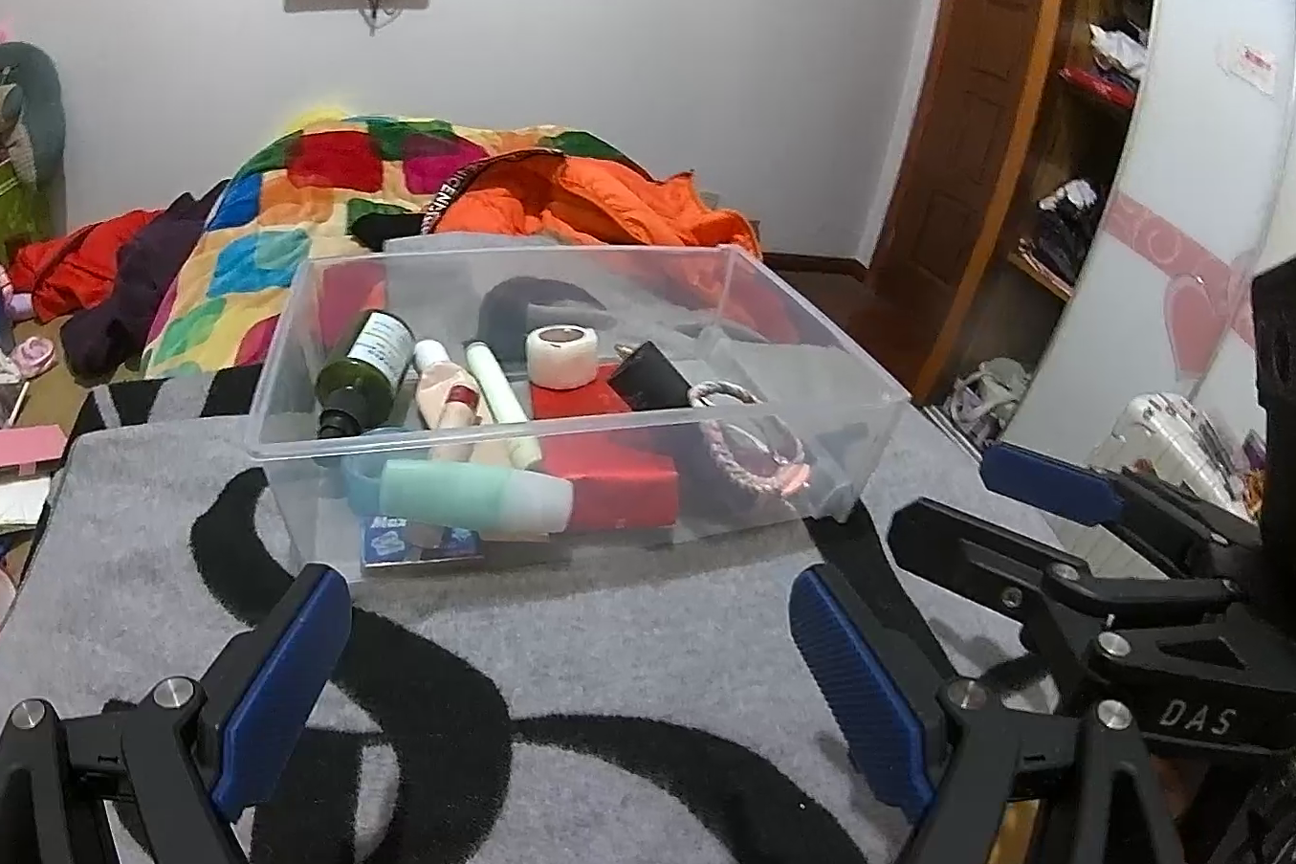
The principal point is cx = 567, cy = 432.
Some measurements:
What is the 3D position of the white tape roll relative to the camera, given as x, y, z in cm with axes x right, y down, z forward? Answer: -0.5, -2.9, 31.3
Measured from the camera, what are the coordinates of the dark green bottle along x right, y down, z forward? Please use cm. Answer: -10.2, -1.2, 26.6
